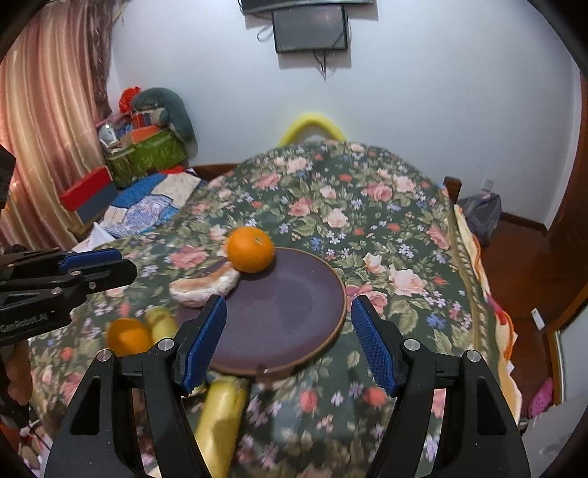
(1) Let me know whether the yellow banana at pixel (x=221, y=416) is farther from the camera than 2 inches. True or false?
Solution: true
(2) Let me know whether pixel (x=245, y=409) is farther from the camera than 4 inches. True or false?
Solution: true
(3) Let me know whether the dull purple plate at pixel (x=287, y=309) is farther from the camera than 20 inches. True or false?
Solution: false
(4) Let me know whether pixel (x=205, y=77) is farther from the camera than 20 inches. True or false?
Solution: true
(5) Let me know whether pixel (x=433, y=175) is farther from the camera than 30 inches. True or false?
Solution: true
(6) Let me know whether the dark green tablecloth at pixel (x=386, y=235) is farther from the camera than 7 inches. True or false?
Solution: true
